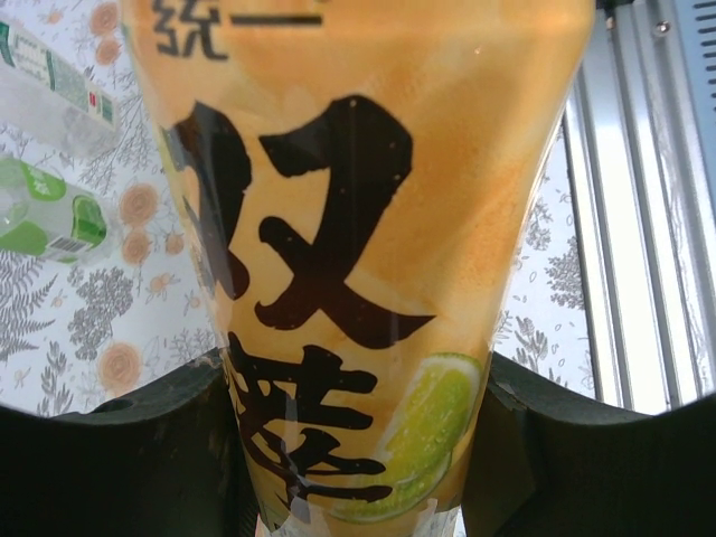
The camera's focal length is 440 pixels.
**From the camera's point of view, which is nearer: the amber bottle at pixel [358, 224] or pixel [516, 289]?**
Closer: the amber bottle at pixel [358, 224]

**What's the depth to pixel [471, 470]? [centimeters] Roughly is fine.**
10 centimeters from the camera.

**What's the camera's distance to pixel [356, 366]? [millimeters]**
Roughly 70 millimeters.

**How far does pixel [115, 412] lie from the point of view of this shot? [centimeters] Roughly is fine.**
That's 7 centimeters.

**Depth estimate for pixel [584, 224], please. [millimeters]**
324 millimeters or so.

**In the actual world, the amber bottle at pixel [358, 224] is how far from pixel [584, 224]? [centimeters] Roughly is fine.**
It comes to 32 centimeters.

